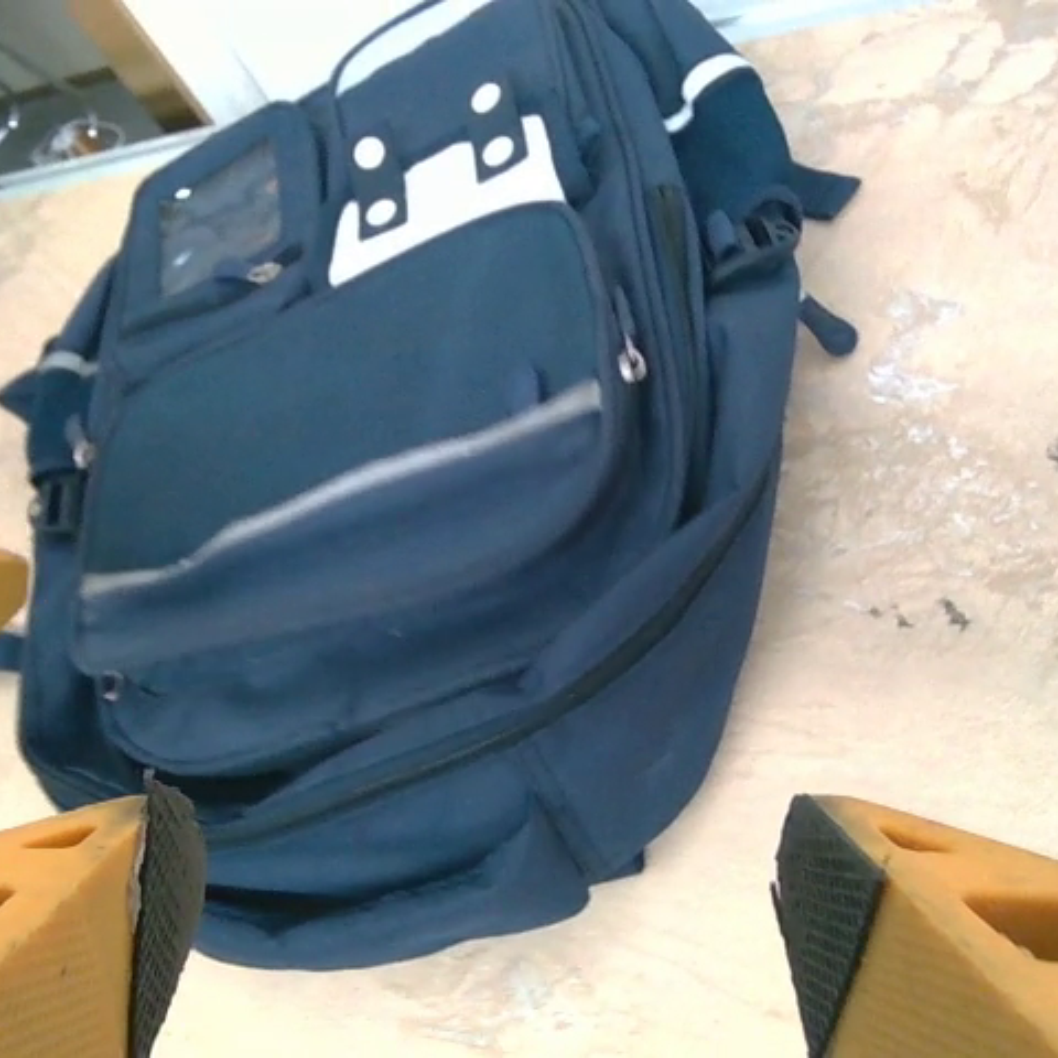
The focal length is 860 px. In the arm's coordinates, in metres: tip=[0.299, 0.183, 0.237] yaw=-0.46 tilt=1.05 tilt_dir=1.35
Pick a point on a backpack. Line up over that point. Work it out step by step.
Backpack: at (404, 413)
Where the gripper would land: (770, 979)
Offset right in the picture ~ -0.083 m
Offset up in the picture ~ 0.176 m
Picture right, in the arm's axes = (cos(yaw), sin(yaw)) = (cos(-0.46), sin(-0.46)) = (0.896, -0.444)
Picture up, in the arm's axes = (-sin(yaw), cos(yaw)) = (0.444, 0.896)
Move = offset right * picture right + offset up * picture up = -0.083 * (0.896, -0.444) + 0.176 * (0.444, 0.896) = (0.004, 0.195) m
Goal = tip + move = (0.299, 0.183) + (0.004, 0.195) = (0.303, 0.378) m
Length of the move = sqrt(0.004**2 + 0.195**2) = 0.195 m
Lined up before moving (within 0.02 m)? 0.195 >= 0.02, so no
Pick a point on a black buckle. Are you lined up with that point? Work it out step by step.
Black buckle: at (56, 512)
Where the gripper would land: (770, 979)
Offset right in the picture ~ -0.290 m
Offset up in the picture ~ 0.205 m
Picture right, in the arm's axes = (cos(yaw), sin(yaw)) = (cos(-0.46), sin(-0.46)) = (0.896, -0.444)
Picture up, in the arm's axes = (-sin(yaw), cos(yaw)) = (0.444, 0.896)
Move = offset right * picture right + offset up * picture up = -0.290 * (0.896, -0.444) + 0.205 * (0.444, 0.896) = (-0.169, 0.312) m
Goal = tip + move = (0.299, 0.183) + (-0.169, 0.312) = (0.130, 0.495) m
Length of the move = sqrt((-0.169)**2 + 0.312**2) = 0.355 m
Lined up (within 0.02 m)? 0.355 >= 0.02, so no
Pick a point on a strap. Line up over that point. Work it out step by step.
Strap: at (825, 192)
Where the gripper would land: (770, 979)
Offset right in the picture ~ 0.081 m
Offset up in the picture ~ 0.316 m
Picture right, in the arm's axes = (cos(yaw), sin(yaw)) = (cos(-0.46), sin(-0.46)) = (0.896, -0.444)
Picture up, in the arm's axes = (-sin(yaw), cos(yaw)) = (0.444, 0.896)
Move = offset right * picture right + offset up * picture up = 0.081 * (0.896, -0.444) + 0.316 * (0.444, 0.896) = (0.213, 0.247) m
Goal = tip + move = (0.299, 0.183) + (0.213, 0.247) = (0.512, 0.430) m
Length of the move = sqrt(0.213**2 + 0.247**2) = 0.326 m
Lined up before moving (within 0.02 m)? 0.326 >= 0.02, so no
